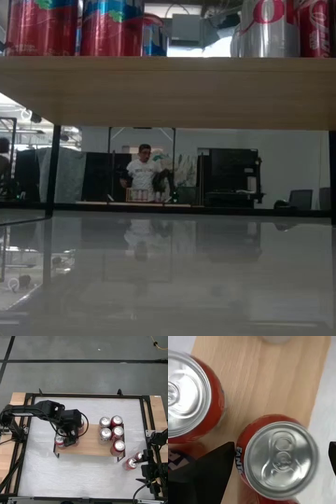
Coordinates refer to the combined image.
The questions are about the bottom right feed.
What's the z-distance of the upright orange-red can at column 278, row 454 from the camera (millimetres)? Answer: 105
Estimate the camera's range to the plank at column 270, row 387. [millimetres] Answer: 226
How far is the spot at column 178, row 475 located from the upright orange-red can at column 278, row 454 (millimetres)? Answer: 64
I want to know how far the plank at column 270, row 387 is from the spot at column 214, row 447. [millimetres] Answer: 119
Does the spot at column 229, row 471 or the spot at column 178, row 475 sit farther from the camera? Answer: spot at column 229, row 471
distance from camera to the spot at column 285, row 487 (millimetres)? Answer: 104
Along the viewing direction, how far away is the spot at column 299, row 344 (millimetres)? Answer: 230
How far from the camera would you say the spot at column 214, row 447 is (millimetres)? Answer: 219
